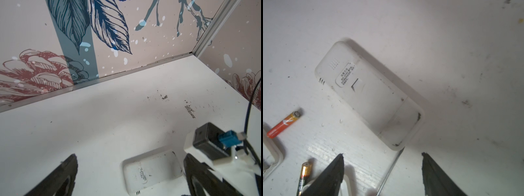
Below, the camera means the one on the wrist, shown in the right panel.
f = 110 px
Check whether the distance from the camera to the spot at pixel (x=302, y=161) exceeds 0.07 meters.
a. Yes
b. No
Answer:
a
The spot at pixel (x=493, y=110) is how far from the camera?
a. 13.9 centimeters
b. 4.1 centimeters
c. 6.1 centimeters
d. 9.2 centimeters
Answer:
a
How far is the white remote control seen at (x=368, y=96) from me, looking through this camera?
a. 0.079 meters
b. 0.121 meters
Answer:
b
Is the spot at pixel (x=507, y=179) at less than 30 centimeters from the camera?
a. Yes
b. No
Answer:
a
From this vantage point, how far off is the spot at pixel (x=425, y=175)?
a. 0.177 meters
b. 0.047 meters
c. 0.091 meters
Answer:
c
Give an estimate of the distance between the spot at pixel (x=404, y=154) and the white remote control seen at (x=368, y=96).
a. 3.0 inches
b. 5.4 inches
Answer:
a
